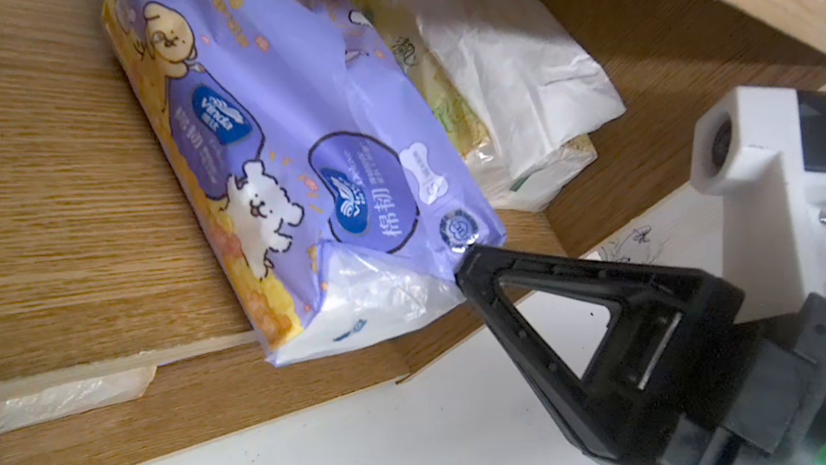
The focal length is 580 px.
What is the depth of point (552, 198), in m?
0.330
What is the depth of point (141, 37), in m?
0.191
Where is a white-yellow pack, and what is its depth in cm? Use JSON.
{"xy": [492, 62], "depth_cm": 25.0}
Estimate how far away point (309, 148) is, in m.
0.187
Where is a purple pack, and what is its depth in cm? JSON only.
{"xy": [279, 135], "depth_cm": 18.4}
